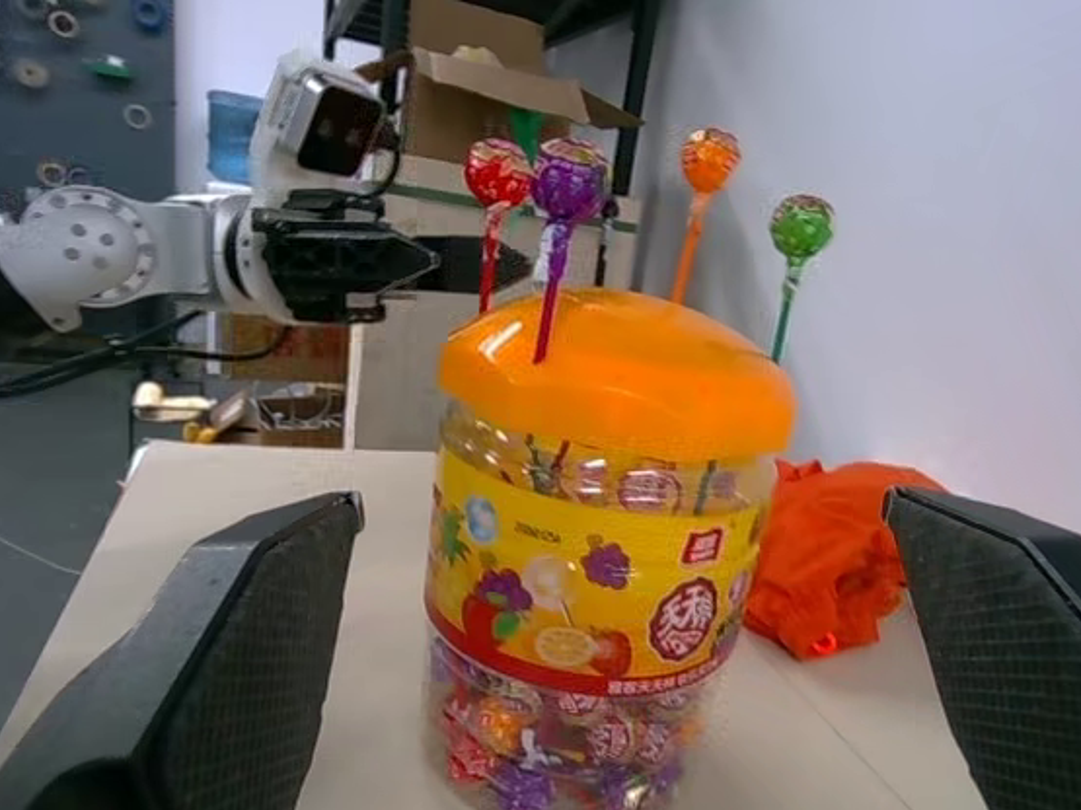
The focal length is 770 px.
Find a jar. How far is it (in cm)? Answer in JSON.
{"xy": [606, 476], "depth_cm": 28.1}
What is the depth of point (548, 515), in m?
0.288
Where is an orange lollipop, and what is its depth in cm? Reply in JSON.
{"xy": [709, 150], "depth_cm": 36.3}
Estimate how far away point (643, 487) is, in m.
0.283
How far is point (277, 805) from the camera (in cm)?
7.5
